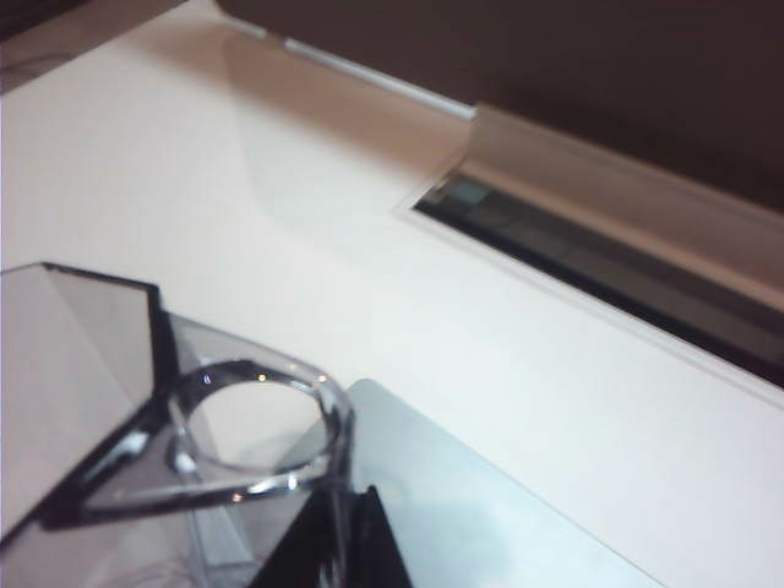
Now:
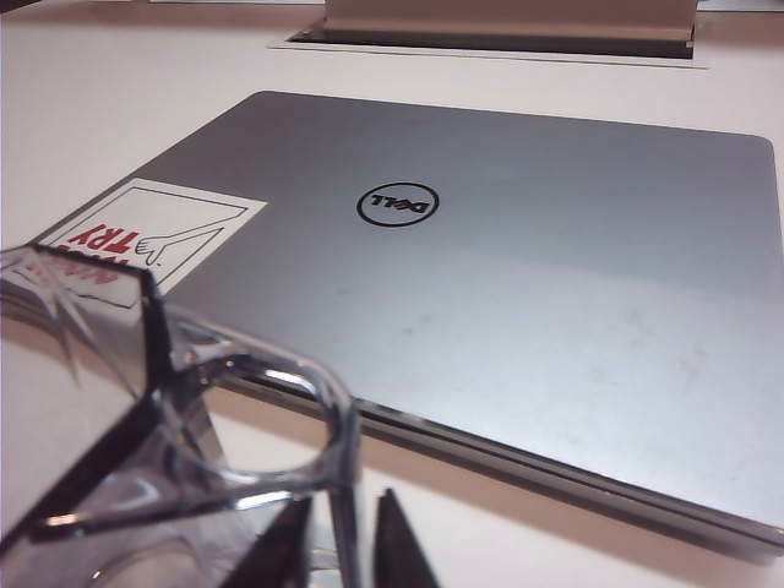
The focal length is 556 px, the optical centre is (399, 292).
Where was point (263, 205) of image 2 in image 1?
out of view
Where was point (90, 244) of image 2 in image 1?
out of view
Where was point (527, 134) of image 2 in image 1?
out of view
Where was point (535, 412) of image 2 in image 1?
out of view
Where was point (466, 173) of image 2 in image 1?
out of view
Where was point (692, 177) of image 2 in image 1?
out of view
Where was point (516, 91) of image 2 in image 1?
[644, 429]
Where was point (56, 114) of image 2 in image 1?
[169, 291]
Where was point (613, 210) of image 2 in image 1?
out of view
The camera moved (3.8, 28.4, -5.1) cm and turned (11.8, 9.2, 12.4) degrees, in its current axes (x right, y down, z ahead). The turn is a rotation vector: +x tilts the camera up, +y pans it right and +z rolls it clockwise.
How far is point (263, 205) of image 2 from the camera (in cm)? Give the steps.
Match in image 1: out of view, so can't triangulate
Estimated depth ≈ 28.0 cm
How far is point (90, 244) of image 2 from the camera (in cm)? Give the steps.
Match in image 1: out of view, so can't triangulate
Estimated depth ≈ 26.6 cm
